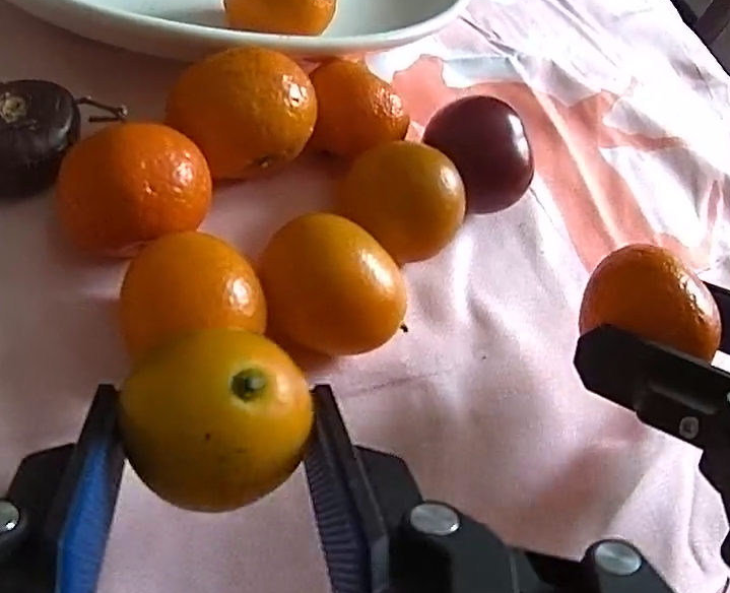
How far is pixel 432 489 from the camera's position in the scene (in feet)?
0.531

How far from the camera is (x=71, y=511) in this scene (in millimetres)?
77

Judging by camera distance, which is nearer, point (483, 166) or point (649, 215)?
point (483, 166)

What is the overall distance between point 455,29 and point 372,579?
267 mm

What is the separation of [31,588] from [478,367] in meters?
0.146

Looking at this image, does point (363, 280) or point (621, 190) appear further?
point (621, 190)

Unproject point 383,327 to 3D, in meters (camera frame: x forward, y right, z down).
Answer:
(0.159, 0.005, 0.008)

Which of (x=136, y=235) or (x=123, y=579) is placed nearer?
(x=123, y=579)

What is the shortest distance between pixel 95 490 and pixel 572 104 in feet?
0.884

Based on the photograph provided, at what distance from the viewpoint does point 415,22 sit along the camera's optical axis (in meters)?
0.239

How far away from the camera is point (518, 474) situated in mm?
173

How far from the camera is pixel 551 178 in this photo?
24.7cm

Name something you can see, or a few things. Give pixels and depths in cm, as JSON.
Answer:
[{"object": "dark red plum", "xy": [482, 152], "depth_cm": 19.5}, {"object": "yellow-orange fruit", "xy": [215, 430], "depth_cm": 9.6}, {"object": "dark brown fruit", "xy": [13, 133], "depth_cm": 14.8}]

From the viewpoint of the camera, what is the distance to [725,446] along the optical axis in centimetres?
11.9

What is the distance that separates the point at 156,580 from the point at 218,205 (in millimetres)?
109

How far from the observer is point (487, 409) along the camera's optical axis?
0.596 ft

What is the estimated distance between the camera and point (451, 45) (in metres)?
0.274

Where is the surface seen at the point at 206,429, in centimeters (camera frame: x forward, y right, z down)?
(9.6, -2.5, 2.1)
